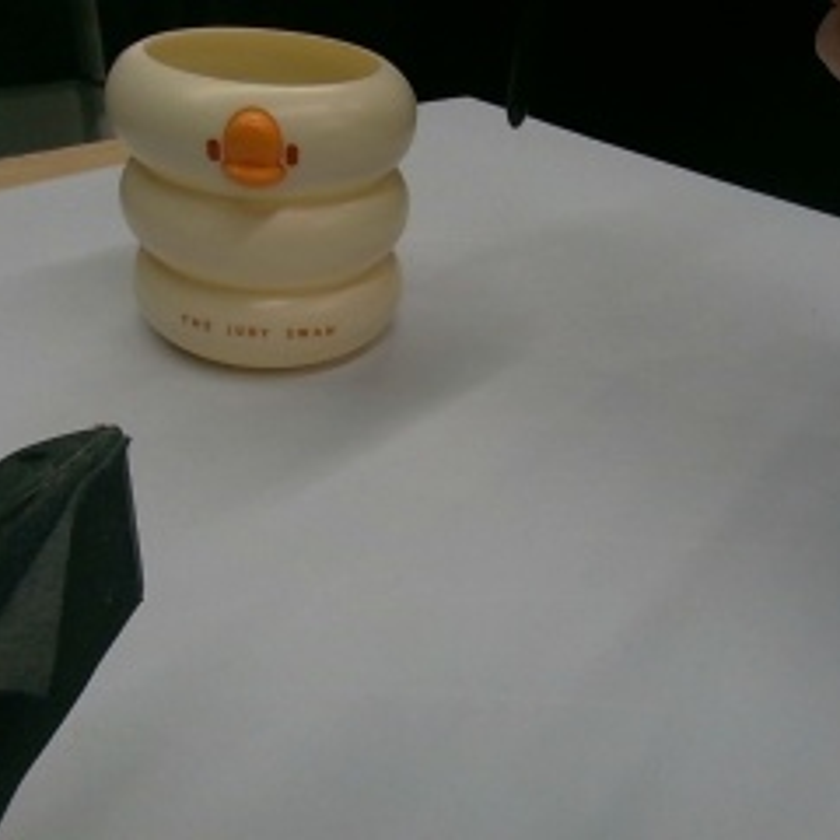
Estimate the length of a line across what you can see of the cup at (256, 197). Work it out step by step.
Actual span ≈ 9.8 cm
Opposite edges: (120, 197), (407, 197)
Apparent span = 407 - 120 = 287 px
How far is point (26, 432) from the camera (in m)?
0.242
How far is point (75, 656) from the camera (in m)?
0.075
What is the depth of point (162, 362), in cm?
28.3
